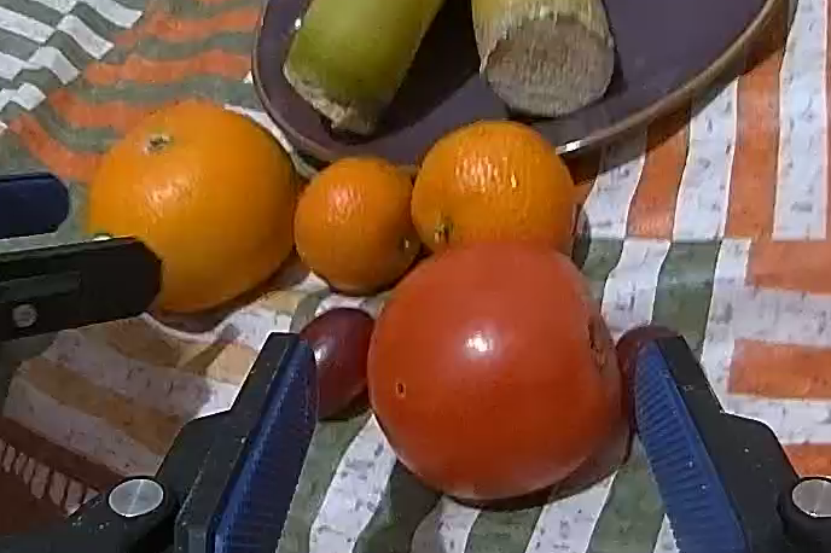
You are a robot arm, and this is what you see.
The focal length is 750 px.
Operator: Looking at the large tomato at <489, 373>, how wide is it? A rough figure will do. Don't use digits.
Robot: Five centimetres.
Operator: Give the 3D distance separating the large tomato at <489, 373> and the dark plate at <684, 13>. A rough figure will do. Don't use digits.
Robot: Thirteen centimetres.
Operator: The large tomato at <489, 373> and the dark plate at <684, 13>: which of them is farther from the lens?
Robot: The dark plate.
